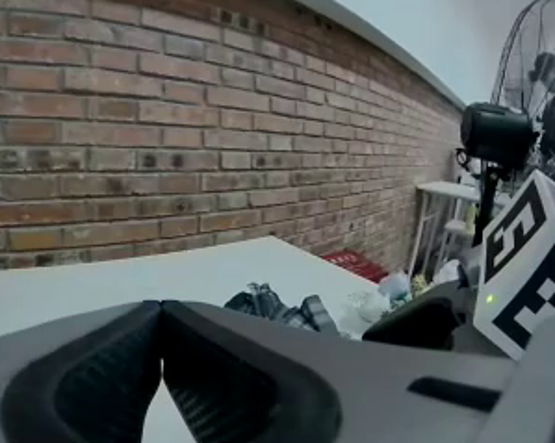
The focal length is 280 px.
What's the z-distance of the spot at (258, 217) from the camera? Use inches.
37.0 in.
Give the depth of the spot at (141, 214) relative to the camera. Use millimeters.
630 mm.
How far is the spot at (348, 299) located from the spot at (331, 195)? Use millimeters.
810 mm.
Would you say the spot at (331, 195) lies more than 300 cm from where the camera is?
No.
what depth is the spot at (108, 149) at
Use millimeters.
522 mm.
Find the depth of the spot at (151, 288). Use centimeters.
37.0 cm.
